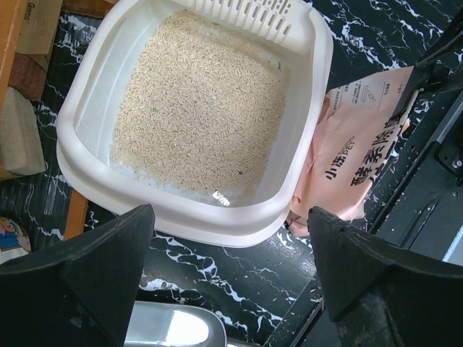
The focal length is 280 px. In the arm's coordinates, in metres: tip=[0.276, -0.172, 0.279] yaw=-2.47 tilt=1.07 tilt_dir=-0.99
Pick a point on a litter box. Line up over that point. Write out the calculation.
Litter box: pixel (288, 25)
Spot straight below the gripper: (209, 220)
Offset right in the picture ~ 0.103 m
Offset up in the picture ~ 0.267 m
Picture right, in the arm's axes = (cos(yaw), sin(yaw)) = (cos(-2.47), sin(-2.47)) = (-0.783, -0.622)
Picture up, in the arm's axes = (-sin(yaw), cos(yaw)) = (0.622, -0.783)
Move = offset right * picture right + offset up * picture up = 0.103 * (-0.783, -0.622) + 0.267 * (0.622, -0.783) = (0.085, -0.273) m
New position = tip + move = (0.276, -0.172) + (0.085, -0.273) = (0.361, -0.445) m
Distance to move = sqrt(0.085**2 + (-0.273)**2) = 0.286 m
Already lined up (within 0.02 m)? 0.286 >= 0.02, so no
